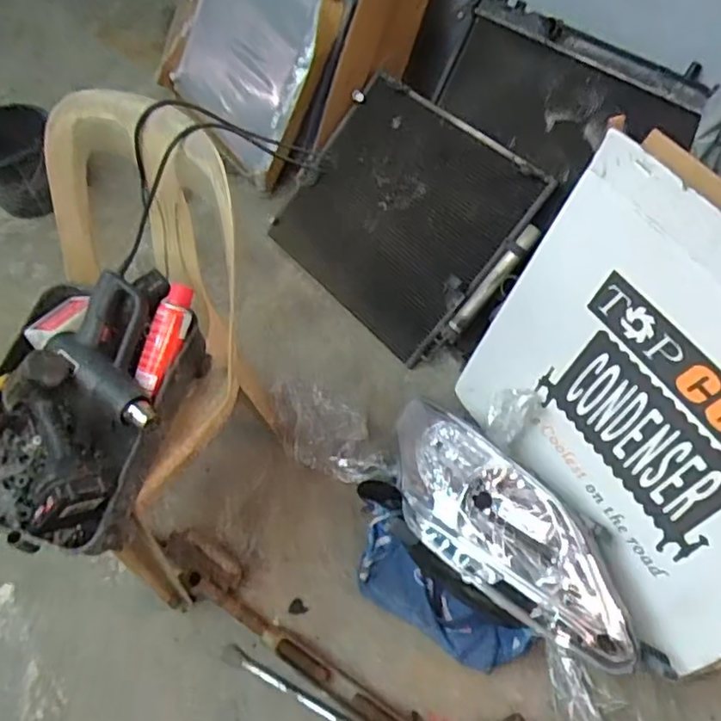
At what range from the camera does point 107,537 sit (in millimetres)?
838

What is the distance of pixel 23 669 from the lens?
3.682 feet

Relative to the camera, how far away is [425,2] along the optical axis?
5.170ft

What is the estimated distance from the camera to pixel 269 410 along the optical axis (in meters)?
1.33

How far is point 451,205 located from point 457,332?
0.30m

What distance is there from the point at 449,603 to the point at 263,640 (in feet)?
1.14

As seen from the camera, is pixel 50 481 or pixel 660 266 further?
pixel 660 266

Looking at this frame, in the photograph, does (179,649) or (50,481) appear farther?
(179,649)

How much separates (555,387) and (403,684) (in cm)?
59.4

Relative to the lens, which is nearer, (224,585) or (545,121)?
(224,585)

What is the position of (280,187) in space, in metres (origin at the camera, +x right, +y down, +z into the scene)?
(-0.220, -0.474, 1.680)

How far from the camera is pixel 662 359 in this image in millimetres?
956

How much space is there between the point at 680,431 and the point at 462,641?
1.659 ft

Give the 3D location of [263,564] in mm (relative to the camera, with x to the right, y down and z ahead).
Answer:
(-189, 399, 1200)

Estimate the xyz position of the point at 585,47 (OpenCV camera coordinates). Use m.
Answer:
(0.463, -0.644, 1.265)

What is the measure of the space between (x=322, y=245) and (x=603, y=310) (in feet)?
2.47

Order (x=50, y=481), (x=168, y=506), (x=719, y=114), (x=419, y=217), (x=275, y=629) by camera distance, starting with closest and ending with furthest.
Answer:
(x=50, y=481) < (x=719, y=114) < (x=275, y=629) < (x=168, y=506) < (x=419, y=217)

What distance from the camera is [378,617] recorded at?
45.08 inches

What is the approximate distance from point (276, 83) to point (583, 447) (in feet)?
4.20

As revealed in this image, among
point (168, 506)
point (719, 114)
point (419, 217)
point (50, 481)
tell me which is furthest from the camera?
point (419, 217)

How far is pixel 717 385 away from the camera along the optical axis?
2.938 ft

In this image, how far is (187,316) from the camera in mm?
915

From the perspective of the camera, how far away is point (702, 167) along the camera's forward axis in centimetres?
93.4
